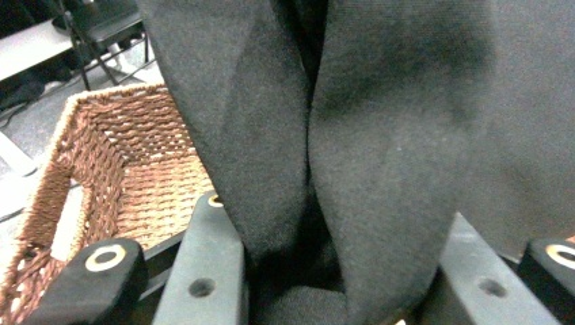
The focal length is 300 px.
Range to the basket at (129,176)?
376 mm
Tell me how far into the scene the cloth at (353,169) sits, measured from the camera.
63 mm
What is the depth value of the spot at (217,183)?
63 mm
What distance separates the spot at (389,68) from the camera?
58 mm
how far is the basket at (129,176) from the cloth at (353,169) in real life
381 mm
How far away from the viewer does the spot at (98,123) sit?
330 mm
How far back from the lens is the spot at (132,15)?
1380 mm
